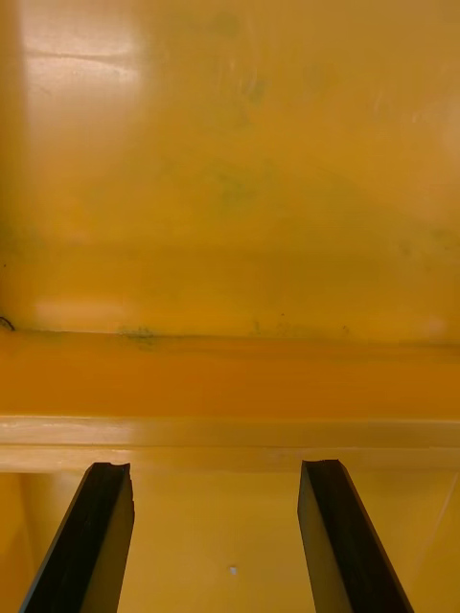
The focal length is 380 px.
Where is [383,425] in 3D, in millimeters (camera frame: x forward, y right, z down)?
(162, 71, 56)

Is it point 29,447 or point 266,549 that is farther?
point 266,549

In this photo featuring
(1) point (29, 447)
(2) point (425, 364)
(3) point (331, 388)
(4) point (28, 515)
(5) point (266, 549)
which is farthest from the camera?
(5) point (266, 549)

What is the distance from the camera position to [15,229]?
0.185 m

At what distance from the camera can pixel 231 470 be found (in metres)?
0.164

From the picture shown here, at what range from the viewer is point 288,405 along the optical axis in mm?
165

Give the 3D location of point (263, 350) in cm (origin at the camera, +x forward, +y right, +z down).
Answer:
(20.7, 2.3, 2.9)

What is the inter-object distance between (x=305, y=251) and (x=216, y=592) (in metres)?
0.279

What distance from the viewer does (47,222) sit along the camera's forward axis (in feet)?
0.605

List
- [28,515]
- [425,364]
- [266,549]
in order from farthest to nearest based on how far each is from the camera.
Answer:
1. [266,549]
2. [28,515]
3. [425,364]

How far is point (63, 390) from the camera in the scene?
163 mm

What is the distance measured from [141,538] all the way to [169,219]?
229mm

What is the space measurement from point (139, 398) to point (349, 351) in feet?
0.395

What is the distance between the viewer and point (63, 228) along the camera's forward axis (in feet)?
0.610

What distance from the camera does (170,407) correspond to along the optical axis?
0.519 ft

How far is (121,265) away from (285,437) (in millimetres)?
115

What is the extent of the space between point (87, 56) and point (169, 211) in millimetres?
74

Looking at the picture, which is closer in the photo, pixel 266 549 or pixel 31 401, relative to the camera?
pixel 31 401

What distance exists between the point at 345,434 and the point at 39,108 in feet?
0.646

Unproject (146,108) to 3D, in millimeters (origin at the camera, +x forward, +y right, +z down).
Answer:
(169, -34, -85)

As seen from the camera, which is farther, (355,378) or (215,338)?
(215,338)

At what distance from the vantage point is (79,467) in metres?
0.158

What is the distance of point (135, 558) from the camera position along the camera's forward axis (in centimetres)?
27.5
